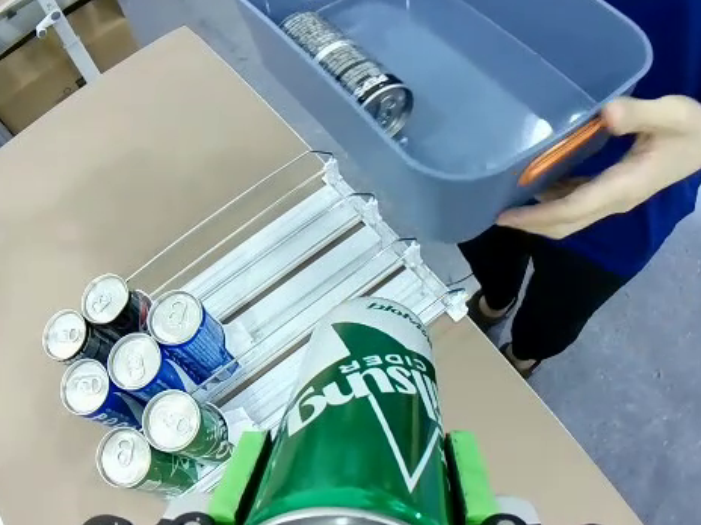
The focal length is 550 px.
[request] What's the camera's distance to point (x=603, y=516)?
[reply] The depth is 472 millimeters.
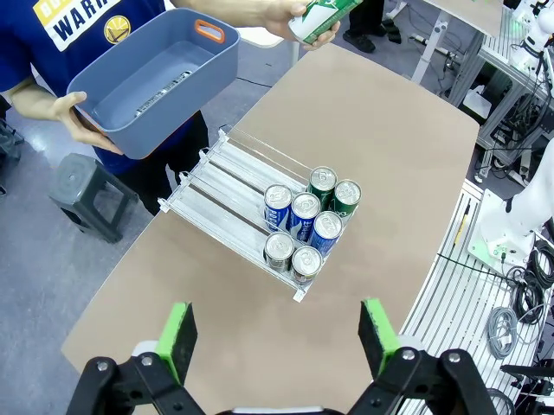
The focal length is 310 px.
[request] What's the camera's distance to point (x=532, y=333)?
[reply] The depth is 693 millimeters.
